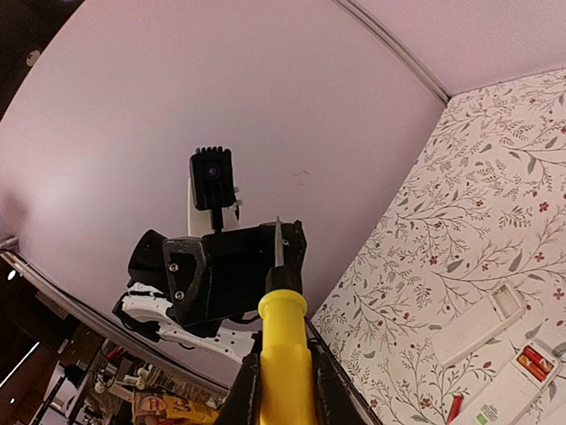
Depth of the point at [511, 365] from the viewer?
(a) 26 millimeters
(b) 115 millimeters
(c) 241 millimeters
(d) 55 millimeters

(c) 241 millimeters

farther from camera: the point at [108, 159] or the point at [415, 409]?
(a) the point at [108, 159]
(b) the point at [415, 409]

(a) the point at [108, 159]

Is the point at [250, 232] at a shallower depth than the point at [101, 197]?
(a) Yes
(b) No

(a) Yes

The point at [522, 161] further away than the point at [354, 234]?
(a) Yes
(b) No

(b) No

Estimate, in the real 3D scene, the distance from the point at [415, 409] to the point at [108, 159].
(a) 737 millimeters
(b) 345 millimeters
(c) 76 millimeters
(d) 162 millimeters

(a) 737 millimeters

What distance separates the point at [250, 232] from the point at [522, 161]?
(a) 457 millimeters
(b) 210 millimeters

(a) 457 millimeters

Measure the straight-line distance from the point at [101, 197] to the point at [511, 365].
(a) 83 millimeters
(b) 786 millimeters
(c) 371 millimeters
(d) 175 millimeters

(b) 786 millimeters

